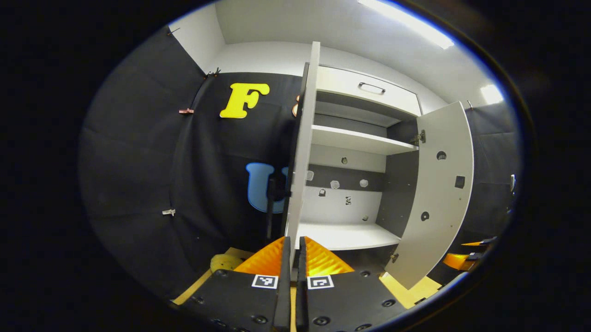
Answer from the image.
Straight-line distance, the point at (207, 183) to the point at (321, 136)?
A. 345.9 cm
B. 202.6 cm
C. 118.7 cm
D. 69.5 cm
D
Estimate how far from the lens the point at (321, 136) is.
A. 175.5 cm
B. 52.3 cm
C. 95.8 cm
B
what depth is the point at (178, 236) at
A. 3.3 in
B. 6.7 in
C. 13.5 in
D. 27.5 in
D
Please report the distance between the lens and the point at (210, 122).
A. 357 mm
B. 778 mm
B
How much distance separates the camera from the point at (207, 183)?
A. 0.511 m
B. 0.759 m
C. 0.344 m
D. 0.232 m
B
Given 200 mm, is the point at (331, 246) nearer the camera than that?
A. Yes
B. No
B
